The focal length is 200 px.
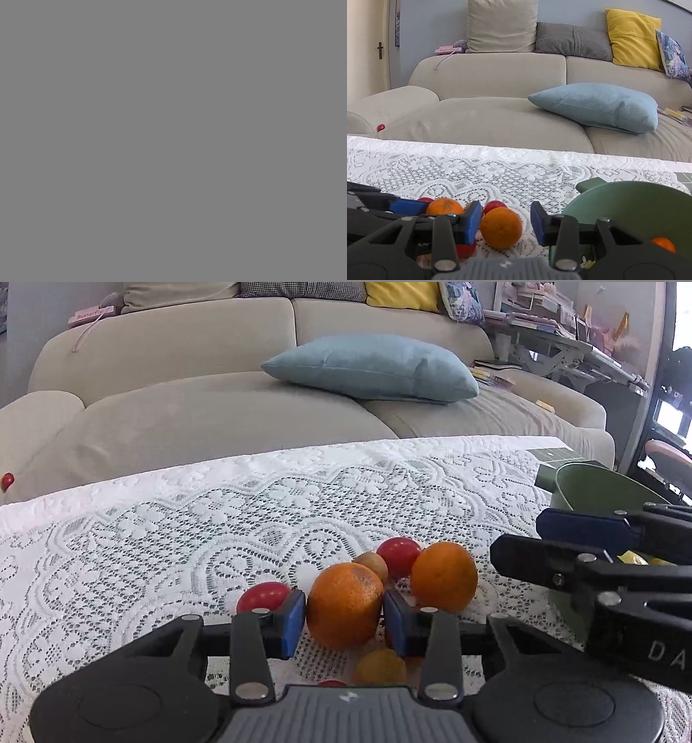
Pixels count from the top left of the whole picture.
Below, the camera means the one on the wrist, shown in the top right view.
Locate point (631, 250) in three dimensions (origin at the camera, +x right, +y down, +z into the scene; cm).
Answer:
(4.0, 3.7, 5.6)

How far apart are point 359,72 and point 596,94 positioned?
2.603m

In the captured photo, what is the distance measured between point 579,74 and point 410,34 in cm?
126.8

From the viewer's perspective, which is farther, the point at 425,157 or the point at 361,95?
the point at 361,95

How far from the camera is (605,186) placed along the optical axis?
182 millimetres

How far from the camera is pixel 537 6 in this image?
114.6cm

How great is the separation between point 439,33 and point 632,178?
4.849 ft

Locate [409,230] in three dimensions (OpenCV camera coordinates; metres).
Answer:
(-0.047, 0.038, 0.073)

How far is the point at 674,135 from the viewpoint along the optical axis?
603 mm

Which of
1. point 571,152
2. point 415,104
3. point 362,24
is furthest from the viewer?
point 362,24

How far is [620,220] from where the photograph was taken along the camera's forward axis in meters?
0.190

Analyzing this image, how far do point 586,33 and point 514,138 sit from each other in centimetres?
99.7

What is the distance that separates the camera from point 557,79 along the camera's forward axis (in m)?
1.124

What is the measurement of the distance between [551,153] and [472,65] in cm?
92.3

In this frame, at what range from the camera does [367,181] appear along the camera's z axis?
30.6 centimetres

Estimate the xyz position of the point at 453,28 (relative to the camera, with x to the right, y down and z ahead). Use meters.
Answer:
(-0.448, -0.799, 1.255)

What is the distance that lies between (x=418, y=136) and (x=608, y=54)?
1.144 metres

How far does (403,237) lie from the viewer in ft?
0.213

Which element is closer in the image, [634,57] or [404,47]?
[634,57]

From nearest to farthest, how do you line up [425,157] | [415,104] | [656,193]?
1. [656,193]
2. [425,157]
3. [415,104]

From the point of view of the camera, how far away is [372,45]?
79.17 inches

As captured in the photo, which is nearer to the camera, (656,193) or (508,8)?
(656,193)

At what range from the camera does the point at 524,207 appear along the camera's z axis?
0.910 feet
